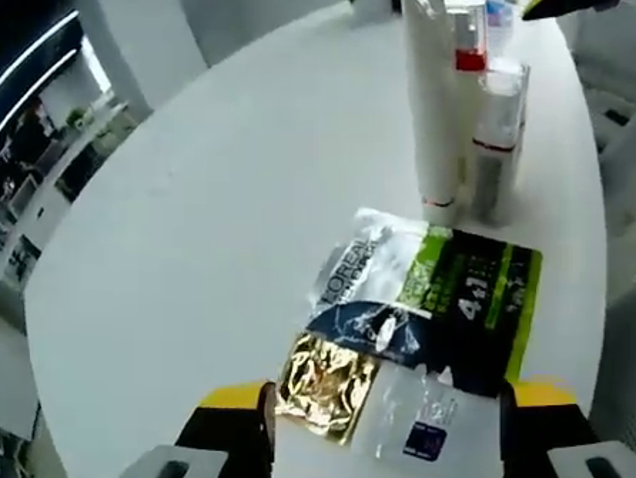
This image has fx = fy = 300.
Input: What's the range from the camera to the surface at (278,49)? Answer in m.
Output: The camera is 0.814 m from the surface at (278,49).
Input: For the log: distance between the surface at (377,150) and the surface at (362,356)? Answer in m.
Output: My estimate is 0.220 m.
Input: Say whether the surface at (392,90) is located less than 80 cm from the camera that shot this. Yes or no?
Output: Yes
